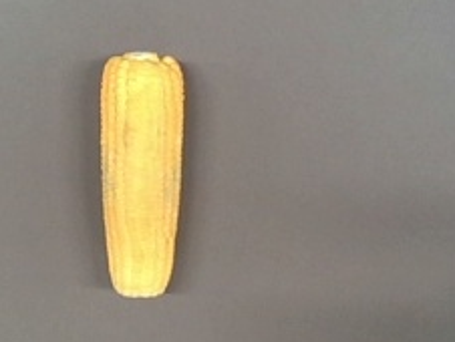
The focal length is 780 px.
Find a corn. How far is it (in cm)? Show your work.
Pixel: (141, 87)
Edges: (141, 53), (141, 296)
Span in pixels = 296 − 53 = 243 px
True span ≈ 15.3 cm
Depth = focal length × true span ÷ span in pixels = 780 × 15.3 ÷ 243 = 49.1 cm
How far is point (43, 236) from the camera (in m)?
0.524
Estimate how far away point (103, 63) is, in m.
0.500
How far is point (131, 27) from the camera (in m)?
0.496
